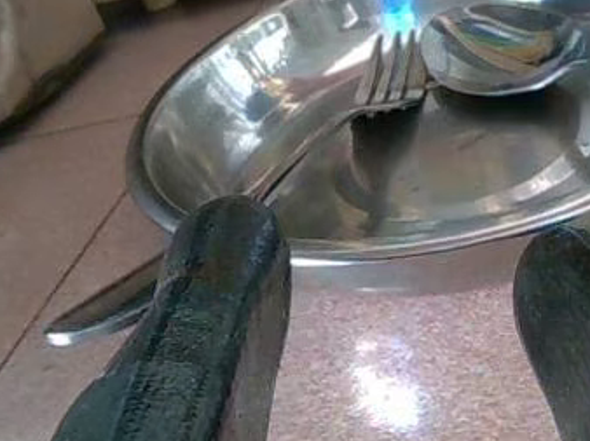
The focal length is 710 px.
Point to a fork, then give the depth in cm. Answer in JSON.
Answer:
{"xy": [386, 79], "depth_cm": 21.5}

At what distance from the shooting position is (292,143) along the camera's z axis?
214 millimetres

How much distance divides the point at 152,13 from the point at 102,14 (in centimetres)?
2.6

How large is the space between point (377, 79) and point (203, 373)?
16.4cm

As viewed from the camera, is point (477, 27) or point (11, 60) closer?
point (477, 27)

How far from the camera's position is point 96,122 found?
0.977 ft

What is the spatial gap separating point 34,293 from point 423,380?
0.125 metres

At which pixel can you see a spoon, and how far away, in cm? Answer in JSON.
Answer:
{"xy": [500, 44], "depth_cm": 20.4}

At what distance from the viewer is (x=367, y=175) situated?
0.197 metres

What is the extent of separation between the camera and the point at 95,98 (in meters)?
0.319

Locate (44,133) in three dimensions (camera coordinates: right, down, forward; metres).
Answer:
(-0.105, -0.037, 0.308)

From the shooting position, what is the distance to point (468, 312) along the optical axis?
5.53 inches

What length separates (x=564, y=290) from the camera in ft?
0.285

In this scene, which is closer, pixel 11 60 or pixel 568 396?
pixel 568 396

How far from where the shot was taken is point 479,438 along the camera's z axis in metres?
0.118

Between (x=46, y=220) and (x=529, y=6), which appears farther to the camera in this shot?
(x=46, y=220)

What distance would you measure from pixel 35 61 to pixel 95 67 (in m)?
0.040

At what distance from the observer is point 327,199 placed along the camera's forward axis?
0.193m

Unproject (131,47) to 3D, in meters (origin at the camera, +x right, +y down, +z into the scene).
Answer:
(-0.080, -0.085, 0.354)
